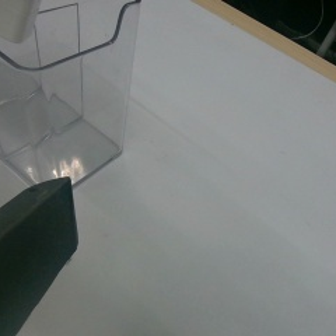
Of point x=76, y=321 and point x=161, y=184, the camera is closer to point x=76, y=321.
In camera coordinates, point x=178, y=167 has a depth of 0.210 meters.
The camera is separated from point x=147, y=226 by 0.178 meters.
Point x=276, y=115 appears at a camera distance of 0.266 meters.
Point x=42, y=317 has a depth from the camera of 0.140 meters.
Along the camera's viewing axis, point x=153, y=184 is 0.197 meters out.
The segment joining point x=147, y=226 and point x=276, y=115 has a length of 0.162 meters.
